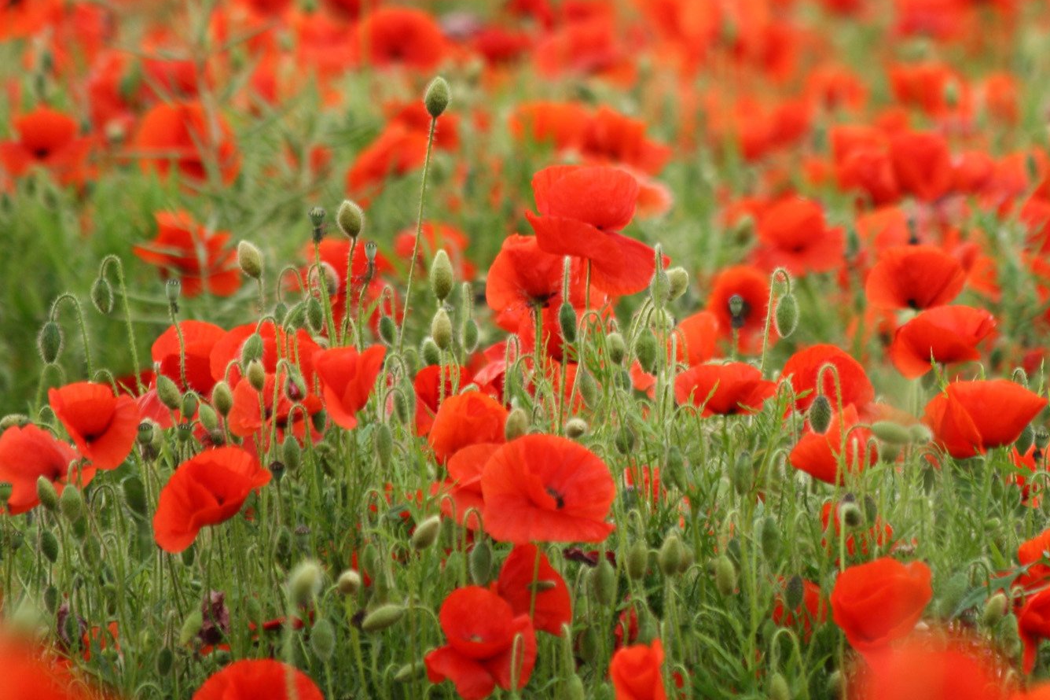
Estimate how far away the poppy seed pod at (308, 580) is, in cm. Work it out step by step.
Edge pixels: (305, 559), (305, 606)
Actual size ≈ 2.7 cm
Size in the image = 606 - 559 = 47 px
Focal length ≈ 8440 px
Distance = focal length × actual size / size in the image = 8440 × 2.7 / 47 = 484.9 cm
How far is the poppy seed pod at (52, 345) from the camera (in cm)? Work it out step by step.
Edge pixels: (50, 319), (50, 364)
Actual size ≈ 2.7 cm
Size in the image = 364 - 319 = 45 px
Distance = focal length × actual size / size in the image = 8440 × 2.7 / 45 = 506.4 cm
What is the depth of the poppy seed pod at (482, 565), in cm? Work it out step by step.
Edge pixels: (481, 539), (481, 585)
Actual size ≈ 2.7 cm
Size in the image = 585 - 539 = 46 px
Distance = focal length × actual size / size in the image = 8440 × 2.7 / 46 = 495.4 cm
